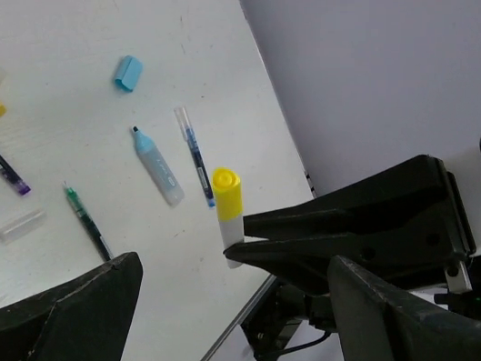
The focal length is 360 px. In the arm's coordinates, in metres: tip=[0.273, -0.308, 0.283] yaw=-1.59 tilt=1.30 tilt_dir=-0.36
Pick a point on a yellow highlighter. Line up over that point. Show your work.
Yellow highlighter: at (225, 179)
Where the gripper would land: (9, 287)
Error right in the image ≈ -0.006 m (measured parallel to the ground, though from here the point appears right of the landing spot)
Error up in the image ≈ 0.034 m
Image right, in the arm's axes = (cos(yaw), sin(yaw)) = (cos(-1.59), sin(-1.59)) = (-0.019, -1.000)
Image up, in the arm's axes = (-sin(yaw), cos(yaw)) = (1.000, -0.019)
Move = error right × image right + error up × image up = -0.006 × (-0.019, -1.000) + 0.034 × (1.000, -0.019) = (0.034, 0.005) m
Goal = tip + move = (0.273, -0.308) + (0.034, 0.005) = (0.307, -0.303) m
Distance to move = √(0.034² + 0.005²) = 0.034 m
Lined up already (within 0.02 m)? 0.034 ≥ 0.02, so no
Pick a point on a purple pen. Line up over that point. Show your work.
Purple pen: at (13, 181)
Where the gripper would land: (9, 287)
Error right in the image ≈ -0.015 m
Error up in the image ≈ 0.091 m
Image right, in the arm's axes = (cos(yaw), sin(yaw)) = (cos(-1.59), sin(-1.59)) = (-0.019, -1.000)
Image up, in the arm's axes = (-sin(yaw), cos(yaw)) = (1.000, -0.019)
Move = error right × image right + error up × image up = -0.015 × (-0.019, -1.000) + 0.091 × (1.000, -0.019) = (0.091, 0.013) m
Goal = tip + move = (0.273, -0.308) + (0.091, 0.013) = (0.364, -0.295) m
Distance to move = √(0.091² + 0.013²) = 0.092 m
Lined up already (within 0.02 m)? 0.092 ≥ 0.02, so no
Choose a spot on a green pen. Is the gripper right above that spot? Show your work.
Green pen: at (74, 199)
Where the gripper would land: (9, 287)
Error right in the image ≈ 0.041 m
Error up in the image ≈ 0.089 m
Image right, in the arm's axes = (cos(yaw), sin(yaw)) = (cos(-1.59), sin(-1.59)) = (-0.019, -1.000)
Image up, in the arm's axes = (-sin(yaw), cos(yaw)) = (1.000, -0.019)
Move = error right × image right + error up × image up = 0.041 × (-0.019, -1.000) + 0.089 × (1.000, -0.019) = (0.088, -0.043) m
Goal = tip + move = (0.273, -0.308) + (0.088, -0.043) = (0.361, -0.351) m
Distance to move = √(0.088² + (-0.043)²) = 0.098 m
Lined up (within 0.02 m)? 0.098 ≥ 0.02, so no
